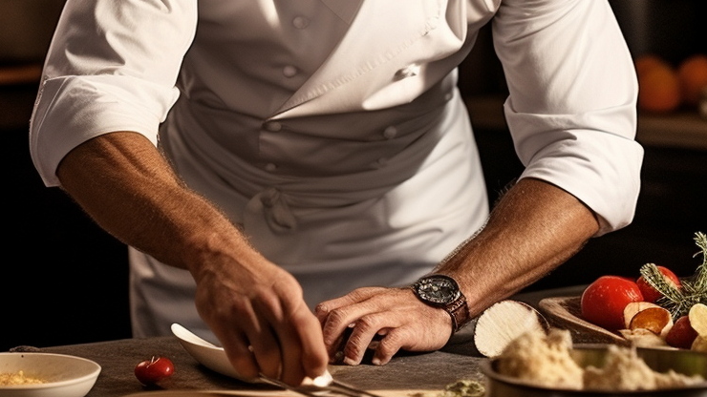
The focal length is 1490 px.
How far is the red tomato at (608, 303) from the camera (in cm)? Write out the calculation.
Edges: (580, 299), (644, 299)
Actual size ≈ 6.5 cm
Apparent size = 644 - 580 = 64 px
Distance from the camera = focal length * actual size / apparent size = 1490 * 6.5 / 64 = 151.3 cm
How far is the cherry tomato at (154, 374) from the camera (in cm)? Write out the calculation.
Edges: (133, 371), (174, 371)
Actual size ≈ 3.9 cm
Apparent size = 174 - 133 = 41 px
Distance from the camera = focal length * actual size / apparent size = 1490 * 3.9 / 41 = 141.7 cm
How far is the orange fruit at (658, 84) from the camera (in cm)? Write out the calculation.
Edges: (657, 58), (657, 113)
Actual size ≈ 13.2 cm
Apparent size = 113 - 58 = 55 px
Distance from the camera = focal length * actual size / apparent size = 1490 * 13.2 / 55 = 357.6 cm
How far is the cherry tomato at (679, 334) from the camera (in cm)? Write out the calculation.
Edges: (687, 315), (669, 345)
Actual size ≈ 3.4 cm
Apparent size = sqrt((687 - 669)^2 + (345 - 315)^2) = 35 px
Distance from the camera = focal length * actual size / apparent size = 1490 * 3.4 / 35 = 144.7 cm
